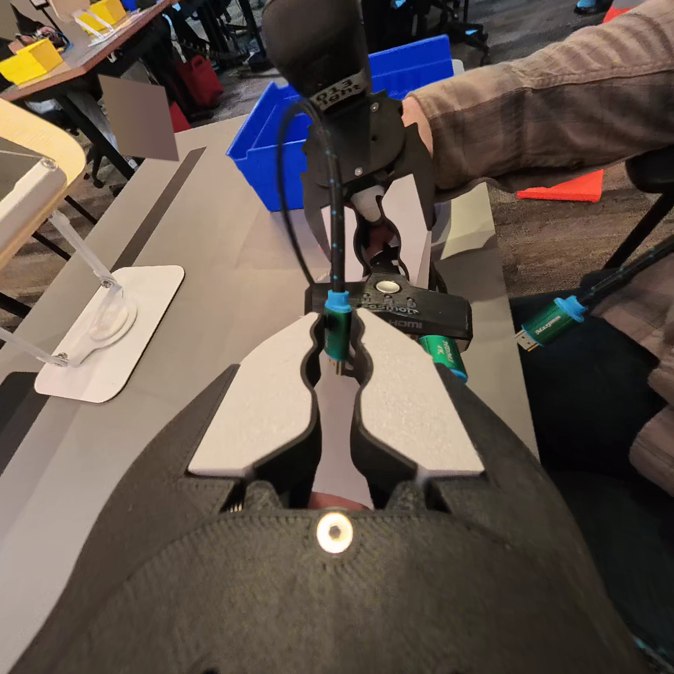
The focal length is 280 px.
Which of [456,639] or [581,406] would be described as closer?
[456,639]

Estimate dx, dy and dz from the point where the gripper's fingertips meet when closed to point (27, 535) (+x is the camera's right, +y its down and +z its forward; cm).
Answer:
(-32.1, 21.6, 15.1)

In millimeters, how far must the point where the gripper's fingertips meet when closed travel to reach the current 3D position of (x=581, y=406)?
264

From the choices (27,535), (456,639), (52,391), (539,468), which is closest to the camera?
(456,639)

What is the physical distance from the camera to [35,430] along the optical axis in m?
0.36

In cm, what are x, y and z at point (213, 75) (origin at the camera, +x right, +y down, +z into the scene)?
(-122.5, -259.8, 280.7)

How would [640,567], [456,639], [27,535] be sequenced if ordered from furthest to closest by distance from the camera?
[27,535] → [640,567] → [456,639]

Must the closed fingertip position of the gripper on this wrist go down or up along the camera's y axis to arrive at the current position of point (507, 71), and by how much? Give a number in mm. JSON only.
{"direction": "up", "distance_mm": 207}

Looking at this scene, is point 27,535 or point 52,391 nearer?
point 27,535

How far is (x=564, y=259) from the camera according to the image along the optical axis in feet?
3.47

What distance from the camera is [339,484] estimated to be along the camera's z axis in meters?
0.24

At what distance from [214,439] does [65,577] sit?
35.5 cm

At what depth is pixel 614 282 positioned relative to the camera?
0.16 metres

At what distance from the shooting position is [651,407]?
0.770ft

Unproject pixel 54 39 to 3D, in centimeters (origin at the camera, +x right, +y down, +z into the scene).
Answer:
(-194.7, -204.8, 194.9)

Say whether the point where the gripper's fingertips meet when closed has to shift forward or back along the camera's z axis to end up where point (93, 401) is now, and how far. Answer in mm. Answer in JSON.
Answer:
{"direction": "forward", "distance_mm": 214}

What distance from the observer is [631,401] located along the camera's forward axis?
243 mm

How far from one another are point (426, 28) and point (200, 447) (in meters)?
3.23

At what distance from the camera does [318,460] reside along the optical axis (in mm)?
78

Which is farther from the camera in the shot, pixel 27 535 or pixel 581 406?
pixel 27 535

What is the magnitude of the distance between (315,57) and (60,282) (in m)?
0.64

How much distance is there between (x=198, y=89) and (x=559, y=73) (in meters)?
3.68

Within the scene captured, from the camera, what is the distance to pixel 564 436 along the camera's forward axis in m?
0.27

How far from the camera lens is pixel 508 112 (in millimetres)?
237

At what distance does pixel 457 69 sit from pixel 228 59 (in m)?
3.90

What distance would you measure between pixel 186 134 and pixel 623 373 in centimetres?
98.4

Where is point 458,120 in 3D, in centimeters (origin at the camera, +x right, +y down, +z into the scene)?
(10.3, -18.5, 24.1)
